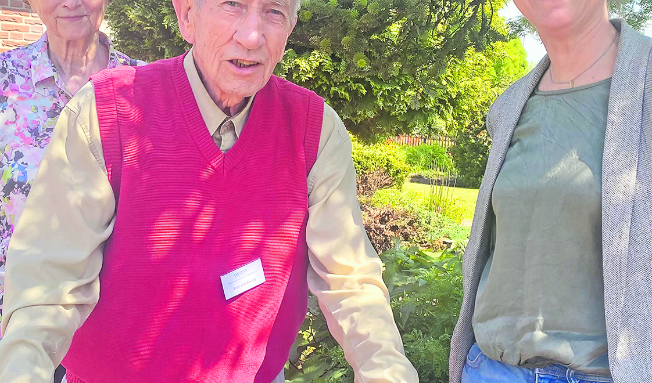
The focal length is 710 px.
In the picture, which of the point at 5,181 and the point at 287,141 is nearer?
the point at 287,141

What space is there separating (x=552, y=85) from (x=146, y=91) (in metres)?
1.04

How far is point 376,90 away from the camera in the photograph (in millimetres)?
6846

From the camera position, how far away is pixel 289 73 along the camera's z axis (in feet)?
20.9

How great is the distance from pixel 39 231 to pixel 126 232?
0.57ft

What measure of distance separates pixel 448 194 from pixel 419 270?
30.3ft

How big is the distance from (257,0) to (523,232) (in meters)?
0.84

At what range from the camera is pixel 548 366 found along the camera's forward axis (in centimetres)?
165

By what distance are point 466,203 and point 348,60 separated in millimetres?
10539

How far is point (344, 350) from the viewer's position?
160 centimetres

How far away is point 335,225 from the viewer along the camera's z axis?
1703mm

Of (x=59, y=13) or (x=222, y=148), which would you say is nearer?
(x=222, y=148)

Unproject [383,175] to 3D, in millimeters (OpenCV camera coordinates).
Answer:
(932, -265, 11445)

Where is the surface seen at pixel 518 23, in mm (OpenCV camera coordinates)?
(1032, -901, 3743)

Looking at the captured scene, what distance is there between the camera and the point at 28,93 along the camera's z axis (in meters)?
2.20

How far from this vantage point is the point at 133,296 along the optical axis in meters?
1.55

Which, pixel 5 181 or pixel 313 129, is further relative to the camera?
pixel 5 181

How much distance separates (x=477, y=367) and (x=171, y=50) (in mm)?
5979

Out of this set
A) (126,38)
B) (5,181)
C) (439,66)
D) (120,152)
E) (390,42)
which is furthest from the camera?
(126,38)

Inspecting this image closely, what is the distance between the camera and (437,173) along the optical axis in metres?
20.0

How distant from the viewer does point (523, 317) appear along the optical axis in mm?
1680

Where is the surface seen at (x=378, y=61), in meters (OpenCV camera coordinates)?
(0.44, -1.11, 5.95)

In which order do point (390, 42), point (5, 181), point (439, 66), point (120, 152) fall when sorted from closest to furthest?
point (120, 152) < point (5, 181) < point (439, 66) < point (390, 42)
